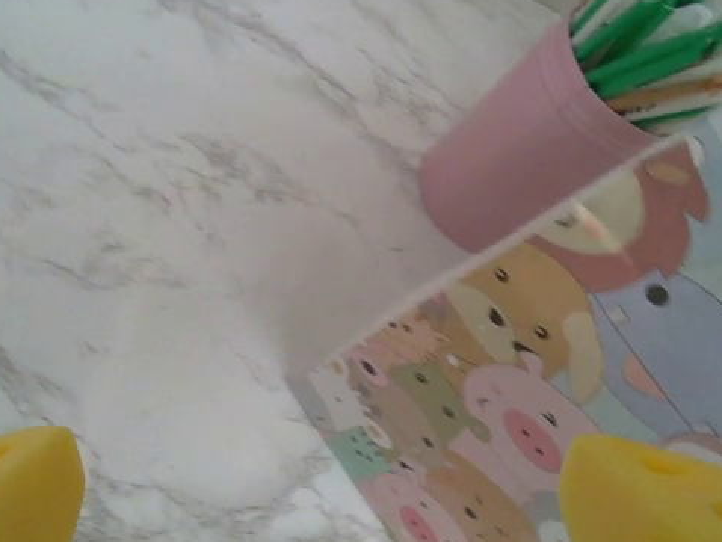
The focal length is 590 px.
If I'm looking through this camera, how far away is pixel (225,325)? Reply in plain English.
The camera is separated from pixel (225,325) by 34 centimeters.
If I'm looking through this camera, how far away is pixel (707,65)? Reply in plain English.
The camera is separated from pixel (707,65) by 28 centimeters.
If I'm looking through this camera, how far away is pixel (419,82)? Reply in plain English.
The camera is separated from pixel (419,82) by 51 centimeters.
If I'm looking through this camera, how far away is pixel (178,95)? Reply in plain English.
The camera is separated from pixel (178,95) by 39 centimeters.
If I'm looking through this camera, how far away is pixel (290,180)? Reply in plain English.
The camera is separated from pixel (290,180) by 41 centimeters.
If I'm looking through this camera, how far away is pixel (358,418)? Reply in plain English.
The camera is separated from pixel (358,418) by 30 centimeters.
